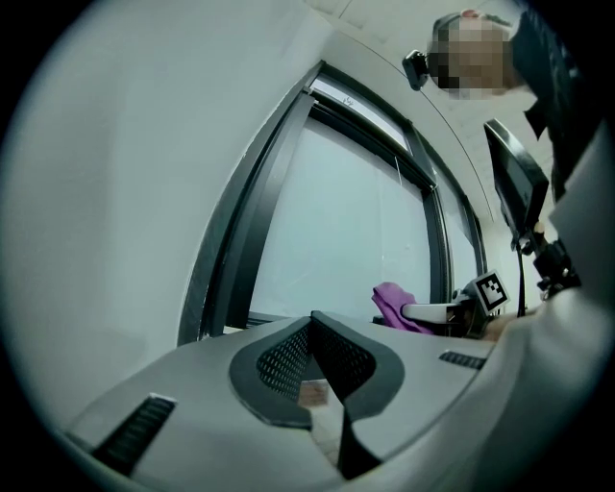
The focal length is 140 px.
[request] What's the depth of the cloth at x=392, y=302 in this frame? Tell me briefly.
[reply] The cloth at x=392, y=302 has a depth from the camera of 235 millimeters.
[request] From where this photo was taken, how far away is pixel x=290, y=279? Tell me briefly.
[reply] The distance from the camera to pixel x=290, y=279 is 332 millimeters.
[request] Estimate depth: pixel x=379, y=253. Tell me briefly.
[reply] Pixel x=379, y=253 has a depth from the camera of 472 millimeters.
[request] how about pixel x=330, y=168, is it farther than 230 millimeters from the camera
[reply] Yep
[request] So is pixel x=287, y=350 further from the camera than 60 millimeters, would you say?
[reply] Yep
